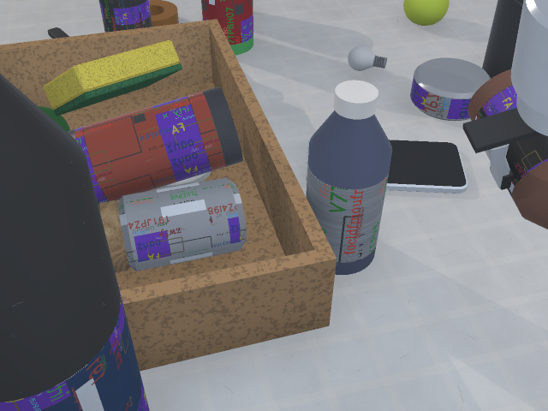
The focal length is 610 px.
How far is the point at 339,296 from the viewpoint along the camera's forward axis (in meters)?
0.48

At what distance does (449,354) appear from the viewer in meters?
0.45

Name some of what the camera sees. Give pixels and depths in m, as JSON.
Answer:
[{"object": "bottle", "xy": [349, 175], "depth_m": 0.432}, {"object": "sponge", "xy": [111, 76], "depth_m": 0.545}, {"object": "jar", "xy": [174, 224], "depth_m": 0.466}, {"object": "bulb", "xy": [365, 59], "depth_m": 0.729}]

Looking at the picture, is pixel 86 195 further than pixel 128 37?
No

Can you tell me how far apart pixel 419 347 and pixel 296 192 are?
0.15m

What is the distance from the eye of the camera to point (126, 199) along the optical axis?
1.552 ft

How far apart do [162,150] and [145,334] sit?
0.477 feet

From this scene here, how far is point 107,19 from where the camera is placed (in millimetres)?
748

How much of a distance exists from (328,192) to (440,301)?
0.13 m

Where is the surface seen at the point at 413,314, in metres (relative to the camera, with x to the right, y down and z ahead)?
(0.108, 0.085, 0.473)

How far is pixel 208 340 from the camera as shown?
433 millimetres

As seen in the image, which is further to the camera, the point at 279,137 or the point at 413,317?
the point at 279,137

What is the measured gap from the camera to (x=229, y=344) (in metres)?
0.44

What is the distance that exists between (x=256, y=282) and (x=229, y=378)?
0.08 meters

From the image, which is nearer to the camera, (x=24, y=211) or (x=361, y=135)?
(x=24, y=211)

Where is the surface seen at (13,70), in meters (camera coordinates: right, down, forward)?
(-0.275, -0.142, 0.645)

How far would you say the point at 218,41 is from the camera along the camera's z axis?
0.64 m

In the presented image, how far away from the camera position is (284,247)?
0.51 meters
